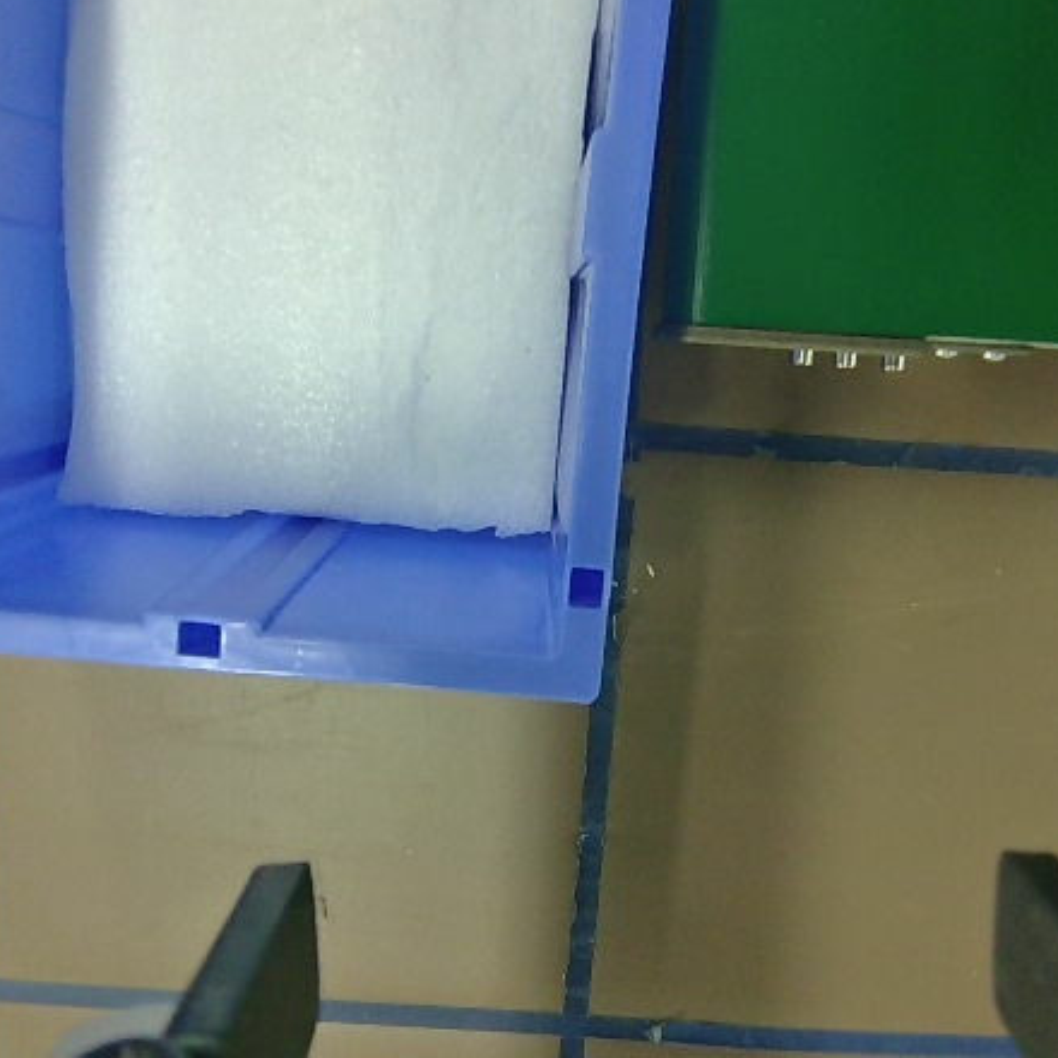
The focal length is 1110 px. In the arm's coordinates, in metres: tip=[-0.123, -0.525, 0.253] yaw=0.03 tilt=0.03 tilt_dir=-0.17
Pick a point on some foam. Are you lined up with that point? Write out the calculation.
Foam: pixel (325, 97)
Spot straight below the gripper: (599, 654)
Gap right in the picture ≈ -0.081 m
Gap up in the picture ≈ 0.161 m
Picture right, in the arm's axes = (cos(yaw), sin(yaw)) = (cos(0.03), sin(0.03)) = (1.000, 0.030)
Picture up, in the arm's axes = (-sin(yaw), cos(yaw)) = (-0.030, 1.000)
Move = gap right × picture right + gap up × picture up = -0.081 × (1.000, 0.030) + 0.161 × (-0.030, 1.000) = (-0.086, 0.159) m
New position = tip + move = (-0.123, -0.525) + (-0.086, 0.159) = (-0.209, -0.366) m
Length of the move = √((-0.086)² + 0.159²) = 0.181 m
Lined up (within 0.02 m)? 0.181 ≥ 0.02, so no
